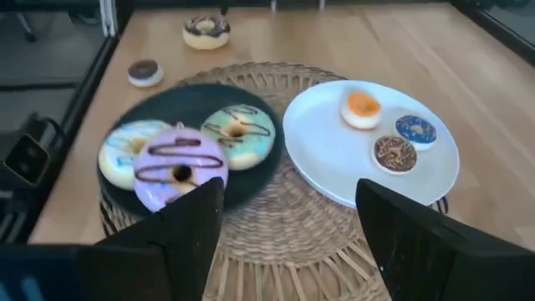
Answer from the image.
[INFO] TCP to the chocolate donut seen at 206,31 along tool axis: 0.40 m.
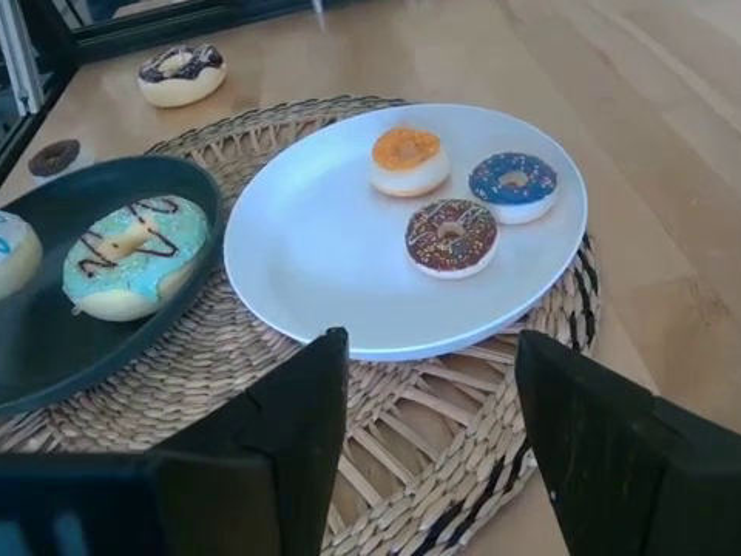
[INFO] TCP to the white plate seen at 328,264 along tool axis: 0.17 m.
